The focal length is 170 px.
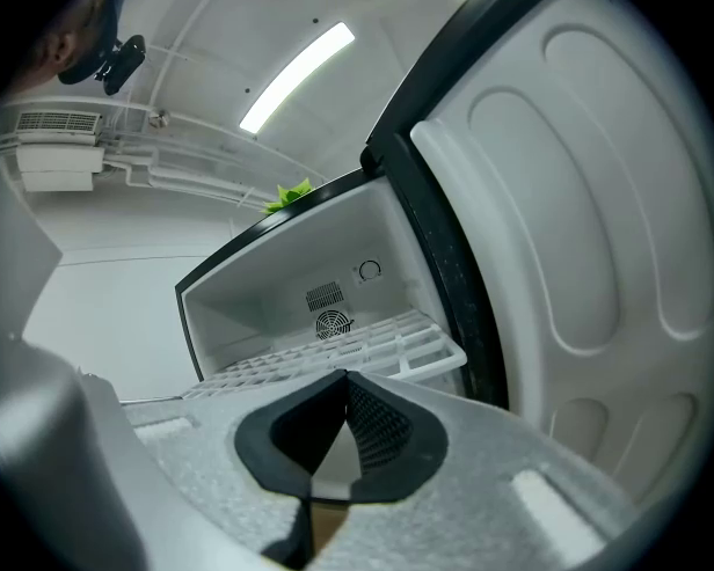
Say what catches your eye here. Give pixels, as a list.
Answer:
- shelf [342,350]

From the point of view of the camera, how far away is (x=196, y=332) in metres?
0.237

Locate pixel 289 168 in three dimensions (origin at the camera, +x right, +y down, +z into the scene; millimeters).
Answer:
(-1213, -2129, 2692)

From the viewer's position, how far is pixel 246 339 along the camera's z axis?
34.6 centimetres

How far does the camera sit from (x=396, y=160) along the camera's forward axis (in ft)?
0.390

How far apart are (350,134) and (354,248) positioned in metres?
3.291

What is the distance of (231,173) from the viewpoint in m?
1.989

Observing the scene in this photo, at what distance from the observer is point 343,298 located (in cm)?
39.2

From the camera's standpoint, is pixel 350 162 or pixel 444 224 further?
pixel 350 162

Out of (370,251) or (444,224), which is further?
(370,251)

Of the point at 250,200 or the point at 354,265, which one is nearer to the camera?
the point at 354,265

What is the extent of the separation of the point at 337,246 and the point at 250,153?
2968 mm

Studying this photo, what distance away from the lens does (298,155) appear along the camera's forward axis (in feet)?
8.300

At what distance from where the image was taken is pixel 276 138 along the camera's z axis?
6.652 feet

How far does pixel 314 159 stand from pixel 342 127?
0.762m

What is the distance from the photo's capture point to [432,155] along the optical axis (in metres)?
0.094

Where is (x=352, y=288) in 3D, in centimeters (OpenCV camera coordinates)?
(-0.9, 0.8, 38.8)

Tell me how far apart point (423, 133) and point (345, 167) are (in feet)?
12.960
